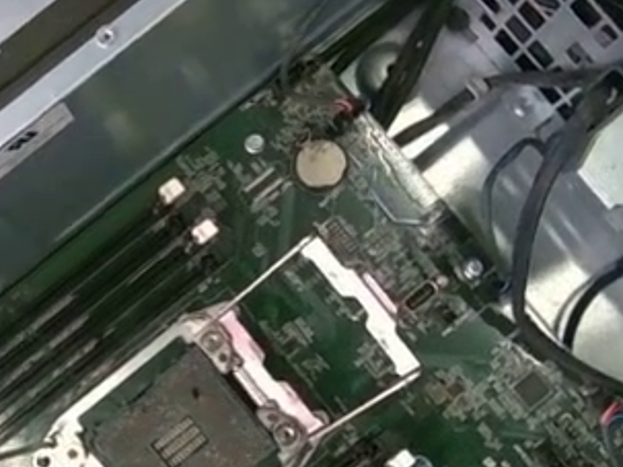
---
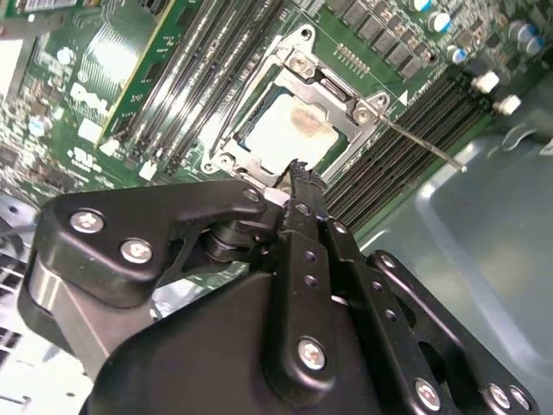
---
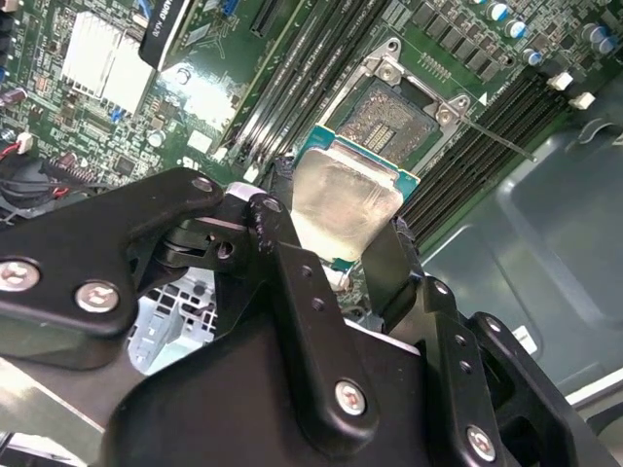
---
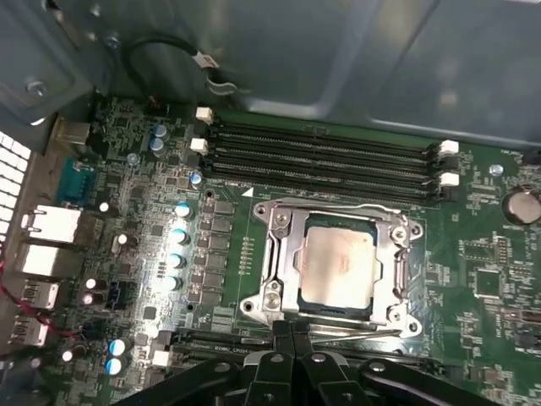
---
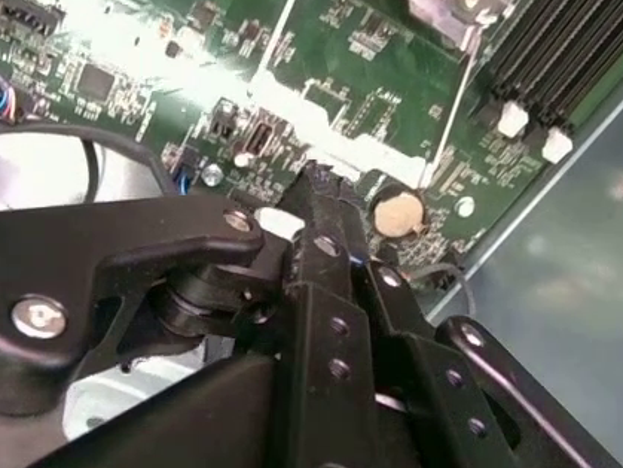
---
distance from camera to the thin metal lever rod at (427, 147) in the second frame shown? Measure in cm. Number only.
20.7
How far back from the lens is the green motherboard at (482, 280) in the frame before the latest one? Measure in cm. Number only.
19.7
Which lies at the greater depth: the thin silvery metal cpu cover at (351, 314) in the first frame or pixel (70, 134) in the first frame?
thin silvery metal cpu cover at (351, 314) in the first frame
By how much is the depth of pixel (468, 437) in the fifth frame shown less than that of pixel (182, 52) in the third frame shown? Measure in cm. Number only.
9.4
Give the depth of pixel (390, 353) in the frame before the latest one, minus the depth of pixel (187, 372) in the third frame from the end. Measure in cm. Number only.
12.4
